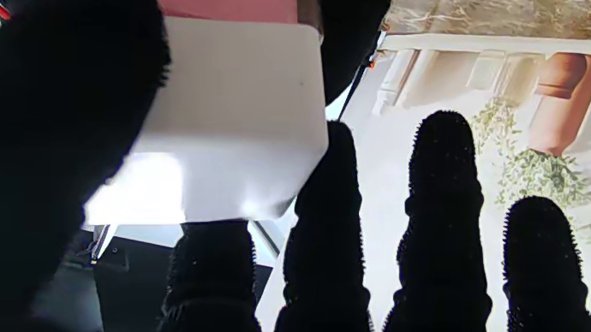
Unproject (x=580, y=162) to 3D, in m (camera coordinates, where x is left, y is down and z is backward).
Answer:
(-0.397, -0.006, -0.644)

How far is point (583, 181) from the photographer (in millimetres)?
635

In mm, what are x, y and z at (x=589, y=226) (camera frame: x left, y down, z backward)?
(-387, 79, -613)

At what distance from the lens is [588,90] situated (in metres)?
0.656

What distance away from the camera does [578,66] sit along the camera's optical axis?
67.6cm

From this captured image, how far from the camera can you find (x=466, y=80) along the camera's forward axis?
2.858 ft

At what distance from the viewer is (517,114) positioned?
0.753m

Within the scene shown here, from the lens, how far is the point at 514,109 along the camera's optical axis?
0.762 m

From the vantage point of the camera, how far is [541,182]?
2.260 ft

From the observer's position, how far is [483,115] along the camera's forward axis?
814 millimetres

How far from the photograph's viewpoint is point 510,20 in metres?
0.621

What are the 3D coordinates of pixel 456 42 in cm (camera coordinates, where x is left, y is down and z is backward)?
(-29.9, -22.9, -84.8)
